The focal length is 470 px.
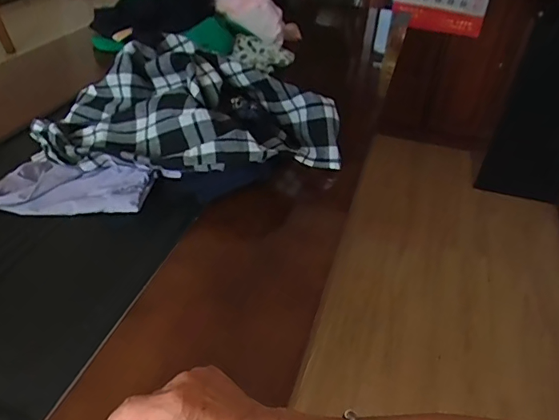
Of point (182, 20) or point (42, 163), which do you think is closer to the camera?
point (42, 163)

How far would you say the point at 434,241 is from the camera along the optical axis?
5.542 feet

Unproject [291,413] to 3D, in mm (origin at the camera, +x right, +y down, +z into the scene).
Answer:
(9, 160, 367)

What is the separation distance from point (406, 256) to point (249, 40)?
106.9cm

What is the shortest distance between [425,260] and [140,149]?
1.346 metres

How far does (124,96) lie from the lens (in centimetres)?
69.7

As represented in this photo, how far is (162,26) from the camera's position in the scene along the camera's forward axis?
1131 millimetres

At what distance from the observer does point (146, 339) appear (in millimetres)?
451

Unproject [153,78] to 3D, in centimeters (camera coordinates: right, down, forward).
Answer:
(-19.1, -20.0, 70.7)

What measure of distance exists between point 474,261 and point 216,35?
1.243 metres

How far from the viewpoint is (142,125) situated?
657mm

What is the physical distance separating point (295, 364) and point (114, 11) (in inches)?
38.89

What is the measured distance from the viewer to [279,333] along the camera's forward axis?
0.504m

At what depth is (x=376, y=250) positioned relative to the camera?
5.862 feet

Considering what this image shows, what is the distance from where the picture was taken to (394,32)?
1.951m

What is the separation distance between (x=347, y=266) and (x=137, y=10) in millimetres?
1185

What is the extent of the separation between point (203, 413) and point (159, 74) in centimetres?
52.4

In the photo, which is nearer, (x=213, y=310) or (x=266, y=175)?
(x=213, y=310)

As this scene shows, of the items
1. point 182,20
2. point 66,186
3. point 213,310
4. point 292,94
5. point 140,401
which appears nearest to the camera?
point 140,401

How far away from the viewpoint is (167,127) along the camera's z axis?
0.627 m

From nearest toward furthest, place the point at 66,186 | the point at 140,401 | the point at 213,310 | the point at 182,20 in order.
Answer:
the point at 140,401 → the point at 213,310 → the point at 66,186 → the point at 182,20

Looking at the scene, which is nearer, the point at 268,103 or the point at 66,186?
the point at 66,186

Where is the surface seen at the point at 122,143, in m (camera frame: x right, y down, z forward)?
(-0.225, -0.096, 0.666)
